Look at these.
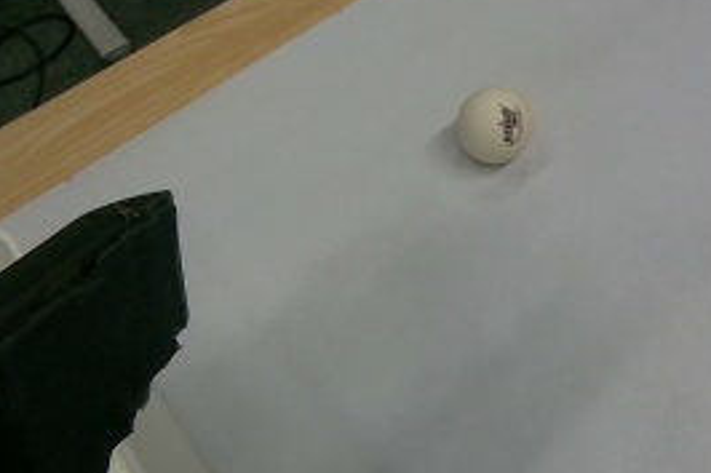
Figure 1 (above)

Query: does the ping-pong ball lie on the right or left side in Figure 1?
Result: right
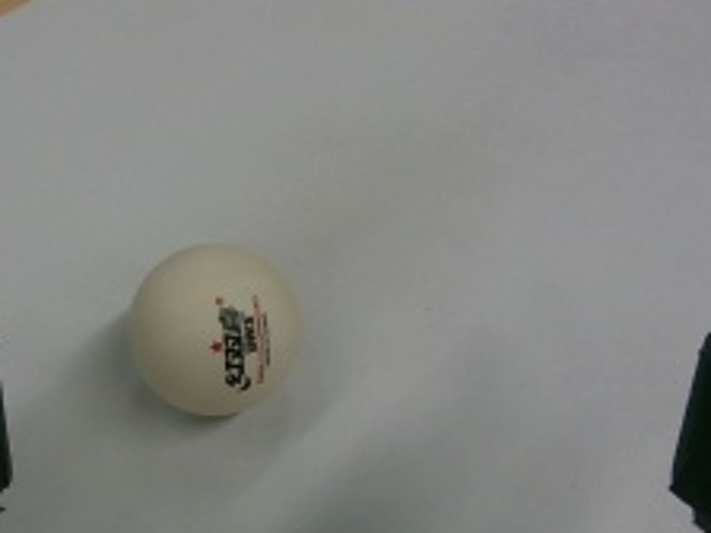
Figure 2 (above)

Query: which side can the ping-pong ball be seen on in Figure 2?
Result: left
